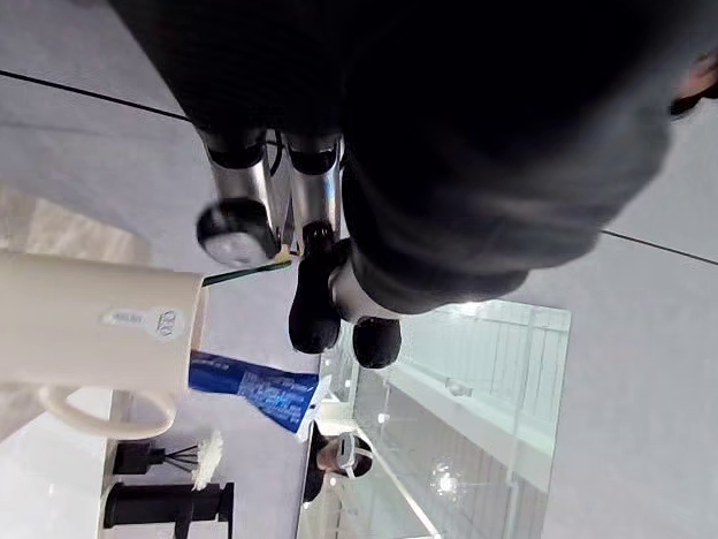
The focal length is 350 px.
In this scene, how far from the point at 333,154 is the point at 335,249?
3.6 centimetres

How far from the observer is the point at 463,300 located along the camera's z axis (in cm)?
8.4

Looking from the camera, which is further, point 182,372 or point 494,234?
point 182,372

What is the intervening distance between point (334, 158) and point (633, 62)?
92 mm

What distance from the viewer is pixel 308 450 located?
0.629m

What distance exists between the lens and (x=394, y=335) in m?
0.118

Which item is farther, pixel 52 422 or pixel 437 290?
pixel 52 422

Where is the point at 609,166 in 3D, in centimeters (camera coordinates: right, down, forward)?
(3.8, -1.6, 5.3)

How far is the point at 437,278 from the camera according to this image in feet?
0.244

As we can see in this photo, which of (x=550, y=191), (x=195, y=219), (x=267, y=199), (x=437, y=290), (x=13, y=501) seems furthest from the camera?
(x=195, y=219)

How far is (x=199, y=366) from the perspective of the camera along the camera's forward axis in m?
0.169

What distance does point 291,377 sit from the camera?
6.74 inches

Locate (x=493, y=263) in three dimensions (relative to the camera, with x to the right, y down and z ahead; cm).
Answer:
(2.8, -0.1, 7.1)

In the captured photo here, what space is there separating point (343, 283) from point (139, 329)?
82mm

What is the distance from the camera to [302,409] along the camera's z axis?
16.6 cm

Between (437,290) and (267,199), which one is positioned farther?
(267,199)

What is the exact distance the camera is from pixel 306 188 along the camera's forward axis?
0.143 m

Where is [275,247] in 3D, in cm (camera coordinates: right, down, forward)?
(-2.9, -0.8, 12.3)

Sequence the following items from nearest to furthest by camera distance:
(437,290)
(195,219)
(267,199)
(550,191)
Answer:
(550,191) < (437,290) < (267,199) < (195,219)

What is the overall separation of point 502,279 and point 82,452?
1.645 feet

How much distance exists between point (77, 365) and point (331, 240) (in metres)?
0.108

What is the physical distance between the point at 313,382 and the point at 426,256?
0.123 metres

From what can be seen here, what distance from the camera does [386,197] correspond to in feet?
0.211
